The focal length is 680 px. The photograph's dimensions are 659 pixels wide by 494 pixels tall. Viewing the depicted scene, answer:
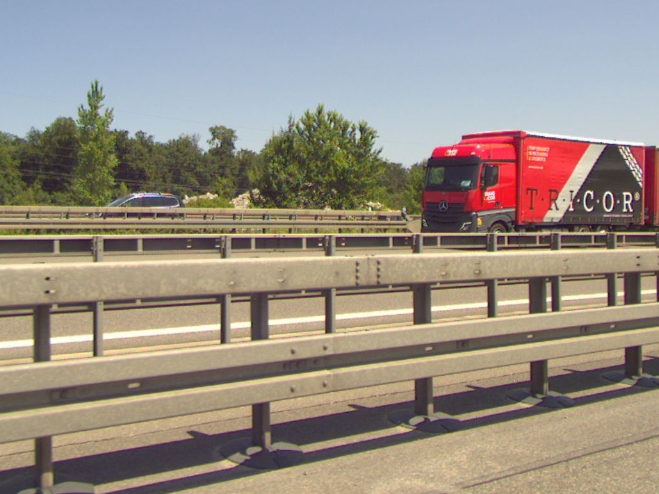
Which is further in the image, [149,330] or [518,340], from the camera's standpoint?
[149,330]

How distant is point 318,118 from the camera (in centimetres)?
4976

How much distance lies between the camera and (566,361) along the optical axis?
22.8ft

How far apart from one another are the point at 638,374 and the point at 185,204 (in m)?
20.1

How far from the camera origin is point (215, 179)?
145 ft

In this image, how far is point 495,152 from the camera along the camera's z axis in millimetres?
25225

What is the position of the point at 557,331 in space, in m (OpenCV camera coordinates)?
(1.63, 0.58, 5.40)

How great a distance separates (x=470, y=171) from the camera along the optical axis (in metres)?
27.3

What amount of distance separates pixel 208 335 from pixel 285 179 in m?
38.9

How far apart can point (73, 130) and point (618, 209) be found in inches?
2302

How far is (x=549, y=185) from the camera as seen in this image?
26.8 metres

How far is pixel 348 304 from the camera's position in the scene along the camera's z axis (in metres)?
10.2

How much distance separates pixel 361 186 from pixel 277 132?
7.68m

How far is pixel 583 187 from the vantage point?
28.1 metres

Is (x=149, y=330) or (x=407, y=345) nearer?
(x=407, y=345)

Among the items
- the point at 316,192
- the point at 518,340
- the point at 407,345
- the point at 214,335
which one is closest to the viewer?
the point at 407,345

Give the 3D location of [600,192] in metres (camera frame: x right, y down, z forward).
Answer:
(10.40, -2.11, 28.87)

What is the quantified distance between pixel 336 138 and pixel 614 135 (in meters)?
23.2

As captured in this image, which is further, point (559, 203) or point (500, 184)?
point (559, 203)

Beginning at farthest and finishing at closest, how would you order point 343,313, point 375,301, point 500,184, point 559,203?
point 559,203 > point 500,184 > point 375,301 > point 343,313

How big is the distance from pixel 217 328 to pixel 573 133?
22529 millimetres

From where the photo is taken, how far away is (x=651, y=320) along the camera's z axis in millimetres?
6007

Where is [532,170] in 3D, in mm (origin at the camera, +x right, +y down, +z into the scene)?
(7158, -2709, 26163)
